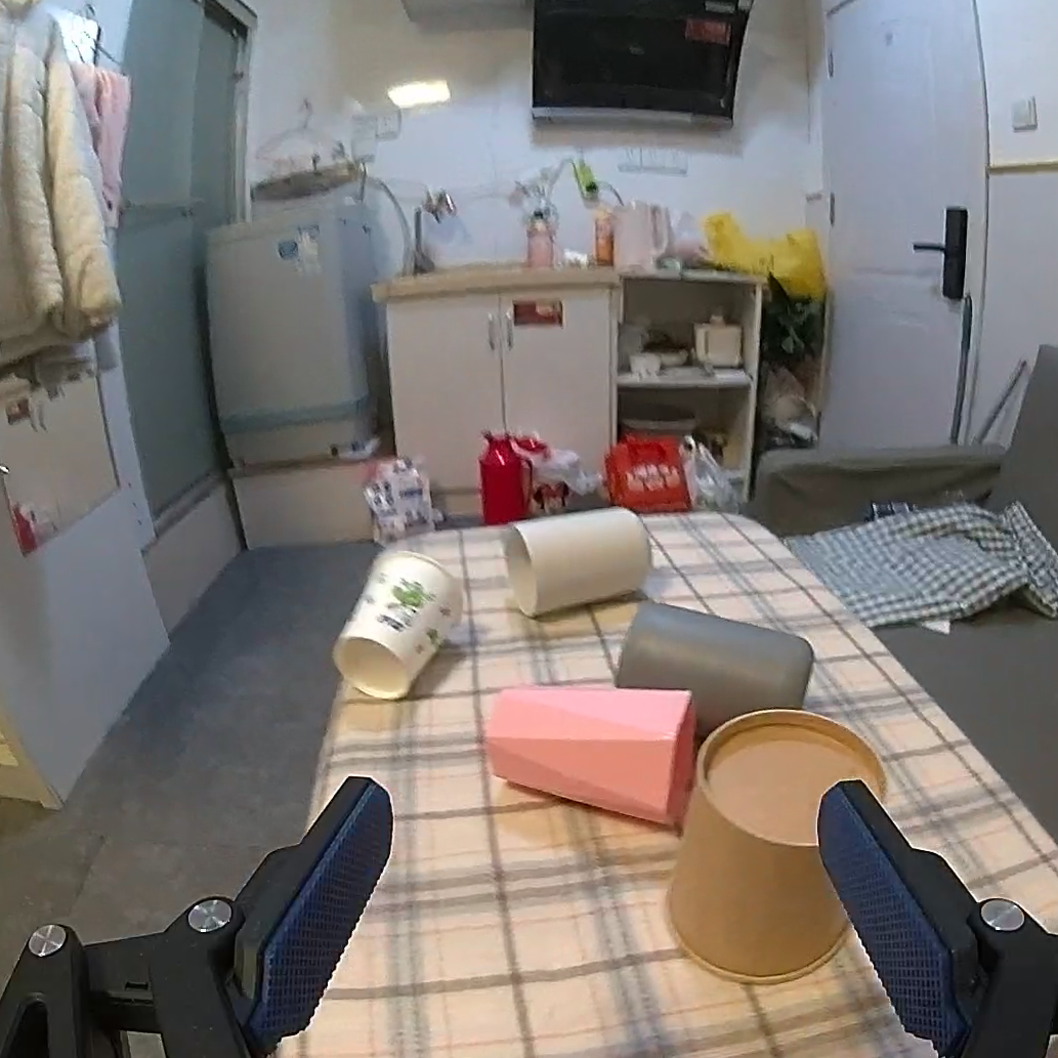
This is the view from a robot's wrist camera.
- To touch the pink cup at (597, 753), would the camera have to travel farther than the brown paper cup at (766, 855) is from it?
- yes
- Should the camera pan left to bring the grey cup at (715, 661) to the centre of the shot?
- no
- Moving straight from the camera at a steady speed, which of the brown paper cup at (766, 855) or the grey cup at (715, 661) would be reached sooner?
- the brown paper cup
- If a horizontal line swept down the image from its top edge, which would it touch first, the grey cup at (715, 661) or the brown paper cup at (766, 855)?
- the grey cup
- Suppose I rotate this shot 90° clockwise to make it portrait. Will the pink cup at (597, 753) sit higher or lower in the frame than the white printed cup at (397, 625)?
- lower
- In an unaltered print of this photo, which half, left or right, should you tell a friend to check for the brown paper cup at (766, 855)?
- right
